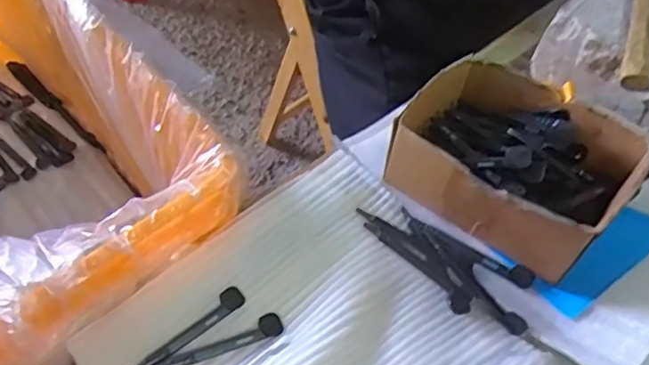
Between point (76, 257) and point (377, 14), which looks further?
point (377, 14)

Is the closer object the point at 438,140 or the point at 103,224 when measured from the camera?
the point at 103,224

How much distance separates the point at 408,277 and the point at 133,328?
0.669 feet

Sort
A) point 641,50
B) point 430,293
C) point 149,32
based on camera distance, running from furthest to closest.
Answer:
point 149,32 > point 641,50 > point 430,293

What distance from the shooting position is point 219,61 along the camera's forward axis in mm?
1293

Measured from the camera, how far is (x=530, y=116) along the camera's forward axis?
502 millimetres

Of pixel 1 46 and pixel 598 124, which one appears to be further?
pixel 1 46

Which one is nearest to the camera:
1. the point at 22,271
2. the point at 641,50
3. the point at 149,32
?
the point at 22,271

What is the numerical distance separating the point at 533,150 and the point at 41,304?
36.9cm

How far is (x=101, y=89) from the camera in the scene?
54.7cm

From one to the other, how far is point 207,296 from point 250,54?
966 mm

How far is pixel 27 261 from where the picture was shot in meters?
0.397

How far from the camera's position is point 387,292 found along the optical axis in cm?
43.9

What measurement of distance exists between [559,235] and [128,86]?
36.4 cm

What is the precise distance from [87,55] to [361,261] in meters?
0.314

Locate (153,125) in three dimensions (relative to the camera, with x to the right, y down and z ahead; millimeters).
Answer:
(-145, -49, 493)

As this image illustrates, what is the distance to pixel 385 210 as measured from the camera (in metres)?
0.488

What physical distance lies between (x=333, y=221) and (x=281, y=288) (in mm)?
73

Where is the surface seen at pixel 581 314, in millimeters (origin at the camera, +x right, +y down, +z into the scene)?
(181, 94, 438)

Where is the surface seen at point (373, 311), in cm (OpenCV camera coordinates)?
(3.4, 9.2, 42.6)

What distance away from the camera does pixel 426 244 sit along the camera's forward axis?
1.535ft

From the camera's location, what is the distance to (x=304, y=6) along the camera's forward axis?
0.864 m

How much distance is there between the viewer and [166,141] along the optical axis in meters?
0.489
